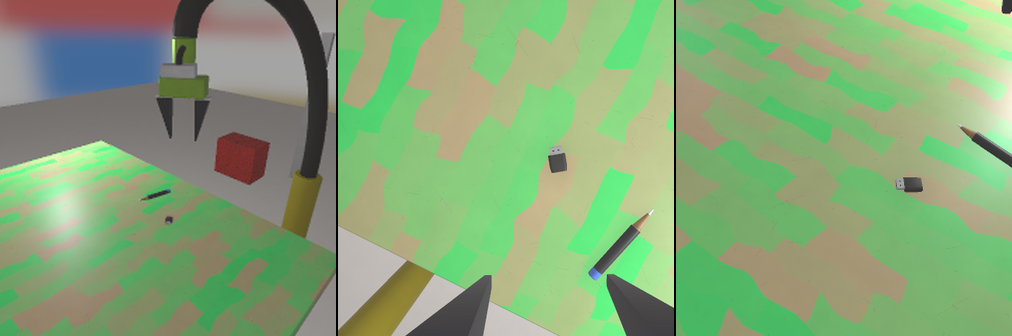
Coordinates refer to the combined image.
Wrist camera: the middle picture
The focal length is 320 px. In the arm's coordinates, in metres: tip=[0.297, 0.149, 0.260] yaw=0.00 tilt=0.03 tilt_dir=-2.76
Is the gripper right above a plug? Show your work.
Plug: at (557, 160)
Spot straight below the gripper: (541, 194)
Gap right in the picture ≈ 0.019 m
Gap up in the picture ≈ 0.042 m
Picture right, in the arm's axes = (cos(yaw), sin(yaw)) = (cos(0.00), sin(0.00)) = (1.000, 0.000)
Picture up, in the arm's axes = (-sin(yaw), cos(yaw)) = (0.000, 1.000)
Move = gap right · picture right + gap up · picture up = 0.019 · (1.000, 0.000) + 0.042 · (0.000, 1.000) = (0.019, 0.042) m
New position = tip + move = (0.297, 0.149) + (0.019, 0.042) = (0.316, 0.191) m
Length of the move = √(0.019² + 0.042²) = 0.046 m
Lined up (within 0.02 m)? 0.046 ≥ 0.02, so no
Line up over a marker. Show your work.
Marker: at (618, 247)
Spot straight below the gripper: (541, 194)
Gap right in the picture ≈ 0.089 m
Gap up in the picture ≈ -0.061 m
Picture right, in the arm's axes = (cos(yaw), sin(yaw)) = (cos(0.00), sin(0.00)) = (1.000, 0.000)
Picture up, in the arm's axes = (-sin(yaw), cos(yaw)) = (0.000, 1.000)
Move = gap right · picture right + gap up · picture up = 0.089 · (1.000, 0.000) + (-0.061) · (0.000, 1.000) = (0.089, -0.061) m
New position = tip + move = (0.297, 0.149) + (0.089, -0.061) = (0.386, 0.088) m
Length of the move = √(0.089² + (-0.061)²) = 0.108 m
Lined up already (within 0.02 m)? 0.108 ≥ 0.02, so no
